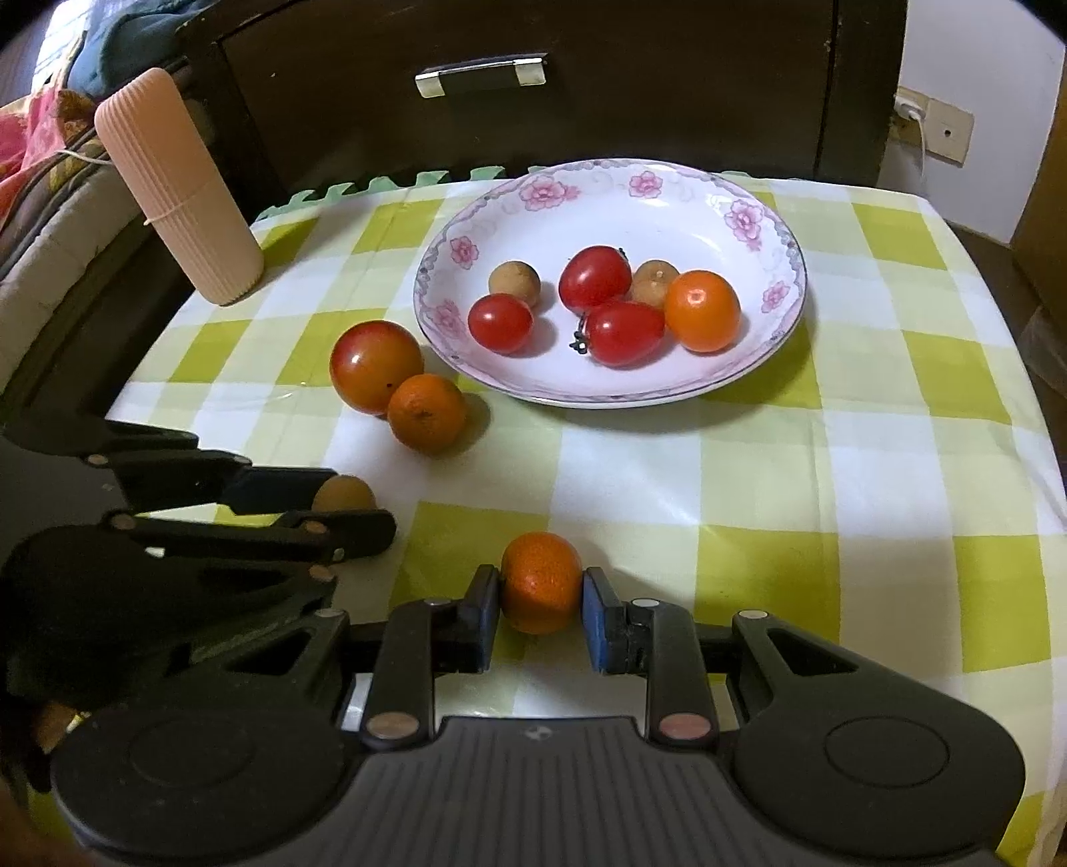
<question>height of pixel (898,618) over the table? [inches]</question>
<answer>0.0 inches.</answer>
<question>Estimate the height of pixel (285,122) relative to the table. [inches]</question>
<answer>3.0 inches.</answer>
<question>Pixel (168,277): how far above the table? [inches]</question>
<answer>0.7 inches.</answer>
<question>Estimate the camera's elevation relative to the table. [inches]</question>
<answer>6.9 inches.</answer>
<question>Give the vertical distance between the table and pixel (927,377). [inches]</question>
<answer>0.0 inches.</answer>
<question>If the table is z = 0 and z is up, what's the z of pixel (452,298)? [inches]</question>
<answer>0.7 inches.</answer>
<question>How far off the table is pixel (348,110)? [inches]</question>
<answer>2.8 inches.</answer>
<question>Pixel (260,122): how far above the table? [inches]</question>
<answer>3.4 inches.</answer>
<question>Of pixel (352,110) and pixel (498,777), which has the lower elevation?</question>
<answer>Pixel (352,110).</answer>
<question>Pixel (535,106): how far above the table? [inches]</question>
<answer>1.8 inches.</answer>
